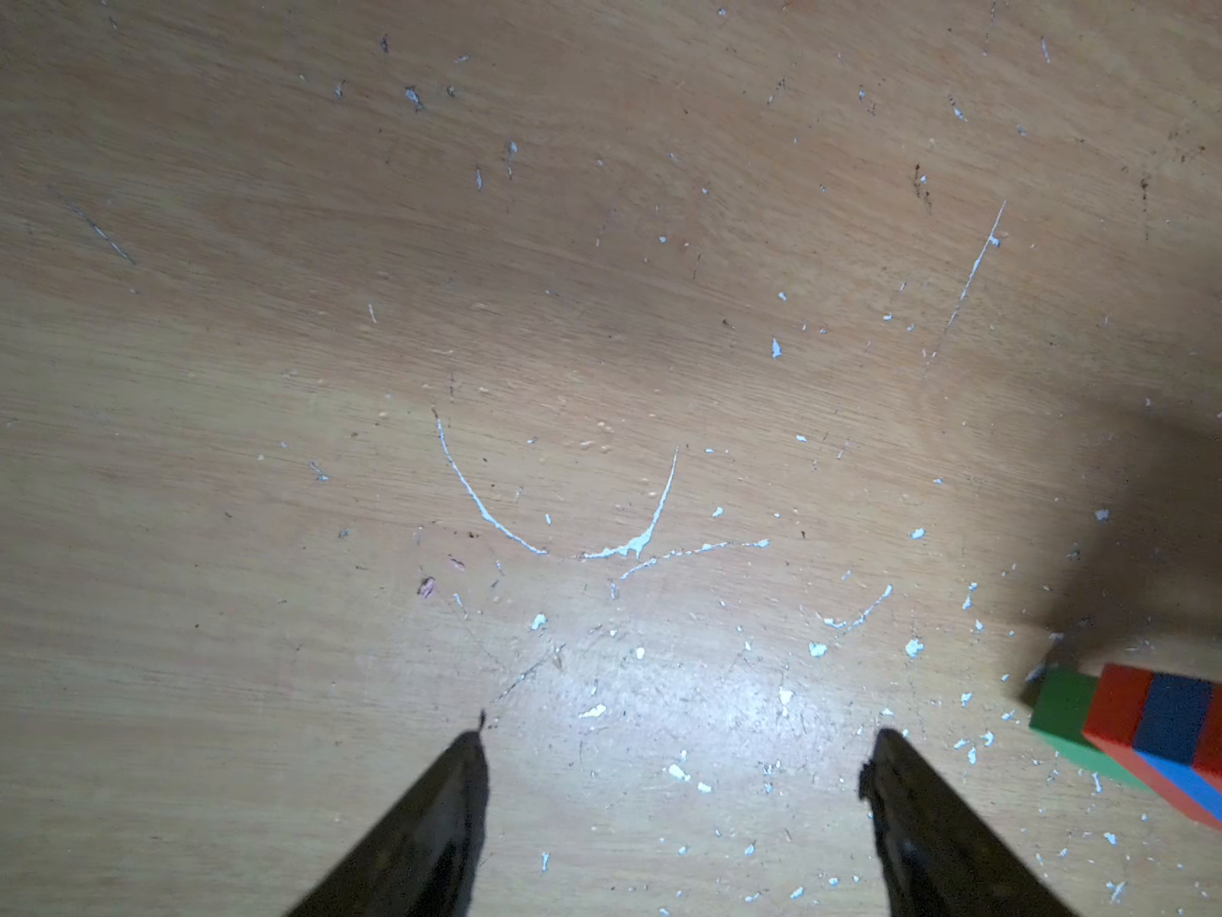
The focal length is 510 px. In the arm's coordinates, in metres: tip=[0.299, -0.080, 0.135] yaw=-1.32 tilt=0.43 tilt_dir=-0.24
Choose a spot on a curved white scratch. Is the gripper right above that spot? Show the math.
Curved white scratch: at (486, 513)
Going straight down, the gripper lands at: (603, 562)
Gap right in the picture ≈ -0.047 m
Gap up in the picture ≈ 0.021 m
Picture right, in the arm's axes = (cos(yaw), sin(yaw)) = (cos(-1.32), sin(-1.32)) = (0.248, -0.969)
Picture up, in the arm's axes = (-sin(yaw), cos(yaw)) = (0.969, 0.248)
Move = gap right · picture right + gap up · picture up = -0.047 · (0.248, -0.969) + 0.021 · (0.969, 0.248) = (0.009, 0.051) m
Target = tip + move = (0.299, -0.080) + (0.009, 0.051) = (0.308, -0.029) m
Length of the move = √(0.009² + 0.051²) = 0.052 m
Lined up (within 0.02 m)? 0.052 ≥ 0.02, so no
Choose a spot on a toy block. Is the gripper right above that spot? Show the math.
Toy block: at (1201, 756)
Going straight down, the gripper lands at: (603, 562)
Gap right in the picture ≈ 0.212 m
Gap up in the picture ≈ -0.062 m
Picture right, in the arm's axes = (cos(yaw), sin(yaw)) = (cos(-1.32), sin(-1.32)) = (0.248, -0.969)
Picture up, in the arm's axes = (-sin(yaw), cos(yaw)) = (0.969, 0.248)
Move = gap right · picture right + gap up · picture up = 0.212 · (0.248, -0.969) + (-0.062) · (0.969, 0.248) = (-0.008, -0.221) m
Target = tip + move = (0.299, -0.080) + (-0.008, -0.221) = (0.291, -0.301) m
Length of the move = √((-0.008)² + (-0.221)²) = 0.221 m
Lined up (within 0.02 m)? 0.221 ≥ 0.02, so no
